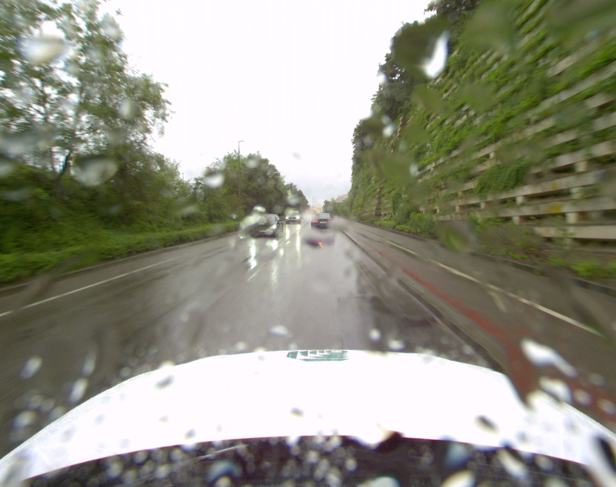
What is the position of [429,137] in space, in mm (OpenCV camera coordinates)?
(7276, -6253, 21676)

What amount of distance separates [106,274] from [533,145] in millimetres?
11741

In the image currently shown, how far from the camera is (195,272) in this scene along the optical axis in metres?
9.44

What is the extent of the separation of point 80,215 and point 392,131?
35.7 m

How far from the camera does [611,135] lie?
24.2 feet

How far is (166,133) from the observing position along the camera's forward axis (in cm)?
1714

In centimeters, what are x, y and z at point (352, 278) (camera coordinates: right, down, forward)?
(99, 73, 831)

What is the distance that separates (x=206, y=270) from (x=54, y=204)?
639 centimetres

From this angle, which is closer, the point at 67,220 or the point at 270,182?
the point at 67,220

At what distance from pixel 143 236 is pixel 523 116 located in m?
13.2

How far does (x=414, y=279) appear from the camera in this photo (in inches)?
291

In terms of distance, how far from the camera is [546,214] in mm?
9693

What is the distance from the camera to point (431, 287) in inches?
257

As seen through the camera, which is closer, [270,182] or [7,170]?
[7,170]

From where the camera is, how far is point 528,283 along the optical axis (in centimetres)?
671

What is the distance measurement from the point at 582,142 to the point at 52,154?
15.3 meters

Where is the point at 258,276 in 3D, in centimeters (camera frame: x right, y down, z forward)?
(-115, 72, 881)

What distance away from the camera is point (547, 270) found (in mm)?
7122

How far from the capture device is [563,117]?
29.6 ft

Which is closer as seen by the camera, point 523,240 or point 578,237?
point 578,237

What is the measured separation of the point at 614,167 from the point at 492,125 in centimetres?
621

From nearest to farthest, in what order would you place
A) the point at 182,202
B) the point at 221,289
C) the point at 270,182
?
the point at 221,289 < the point at 182,202 < the point at 270,182

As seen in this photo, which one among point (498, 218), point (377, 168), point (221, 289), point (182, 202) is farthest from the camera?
point (377, 168)
